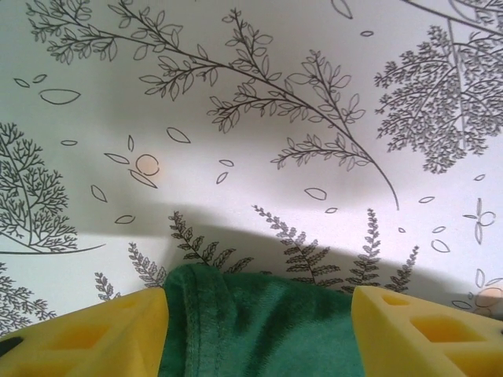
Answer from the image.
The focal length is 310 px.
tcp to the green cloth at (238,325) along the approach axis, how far Around 10 mm forward.
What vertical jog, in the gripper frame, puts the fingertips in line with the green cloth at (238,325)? Move 23 mm down.
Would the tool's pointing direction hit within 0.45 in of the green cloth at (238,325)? nope
